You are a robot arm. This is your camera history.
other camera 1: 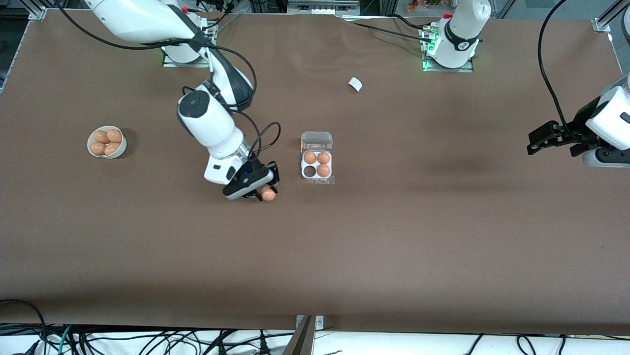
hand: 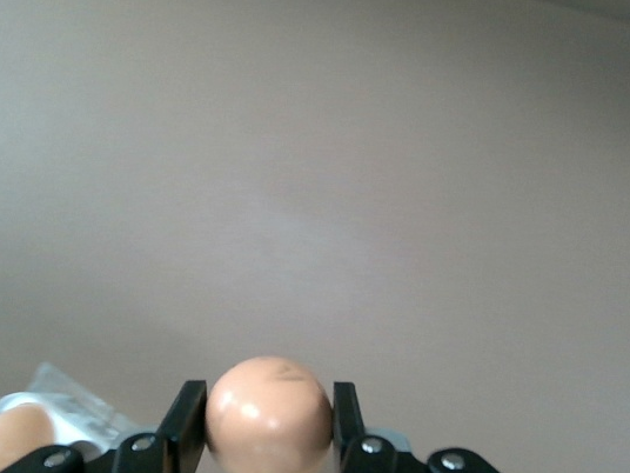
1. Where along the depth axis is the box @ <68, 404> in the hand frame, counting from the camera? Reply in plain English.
Close to 0.308m.
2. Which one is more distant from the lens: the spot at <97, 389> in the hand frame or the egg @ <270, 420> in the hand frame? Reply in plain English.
The spot at <97, 389> in the hand frame, I'd say.
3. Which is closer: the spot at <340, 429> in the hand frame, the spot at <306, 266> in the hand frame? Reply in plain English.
The nearer one is the spot at <340, 429> in the hand frame.
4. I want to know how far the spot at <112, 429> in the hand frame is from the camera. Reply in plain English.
About 0.304m from the camera.
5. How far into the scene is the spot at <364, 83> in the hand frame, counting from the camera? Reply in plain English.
Maybe 0.361m.
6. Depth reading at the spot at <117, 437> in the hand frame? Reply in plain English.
Depth: 0.296m.
